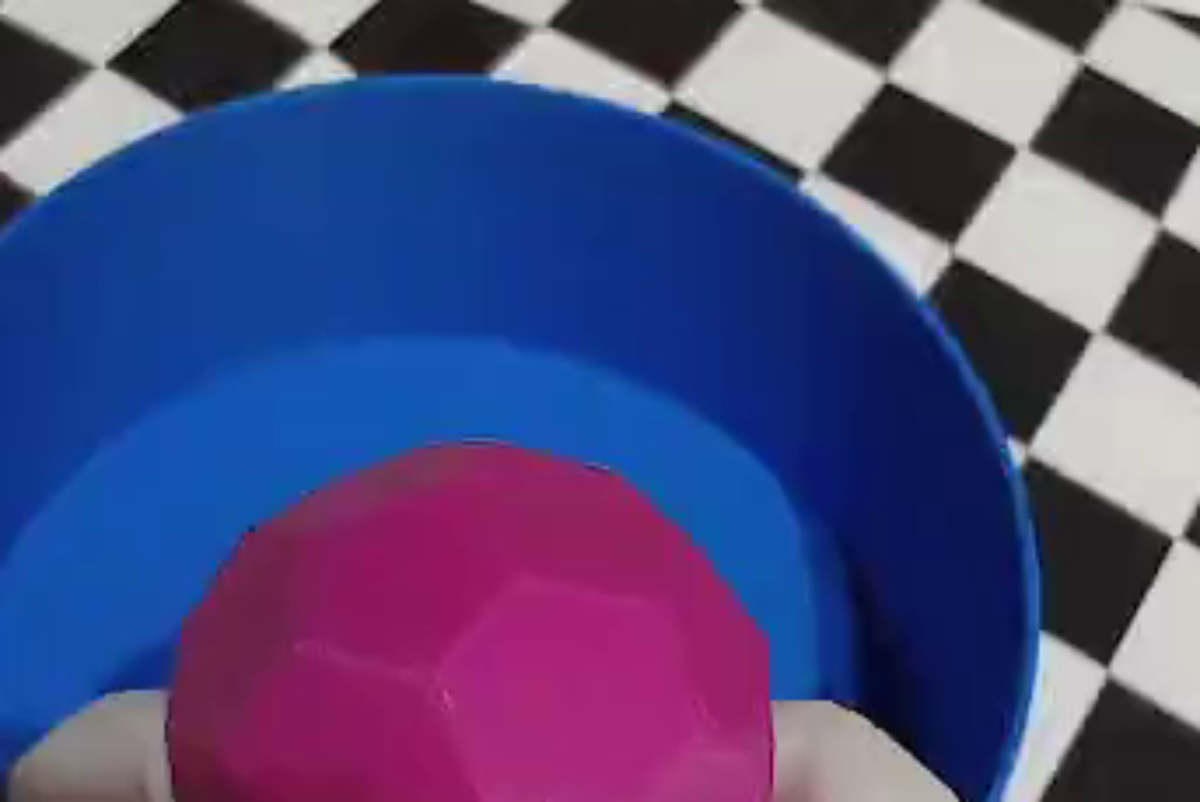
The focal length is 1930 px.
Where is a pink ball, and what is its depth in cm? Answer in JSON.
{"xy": [477, 737], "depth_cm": 10.4}
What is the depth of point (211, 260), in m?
0.19
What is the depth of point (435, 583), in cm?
10.9
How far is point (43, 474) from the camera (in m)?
0.19
